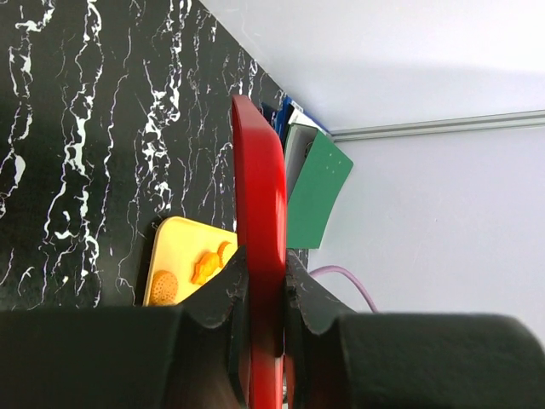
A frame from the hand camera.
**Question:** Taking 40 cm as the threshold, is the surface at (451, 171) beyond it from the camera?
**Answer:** Yep

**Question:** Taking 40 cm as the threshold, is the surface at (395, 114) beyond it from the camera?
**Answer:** Yep

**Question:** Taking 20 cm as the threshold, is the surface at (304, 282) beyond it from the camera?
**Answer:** Nope

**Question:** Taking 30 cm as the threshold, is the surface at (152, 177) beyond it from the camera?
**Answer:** Yep

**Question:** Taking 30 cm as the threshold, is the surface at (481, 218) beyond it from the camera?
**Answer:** Yep

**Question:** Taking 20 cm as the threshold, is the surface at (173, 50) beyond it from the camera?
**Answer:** Yep

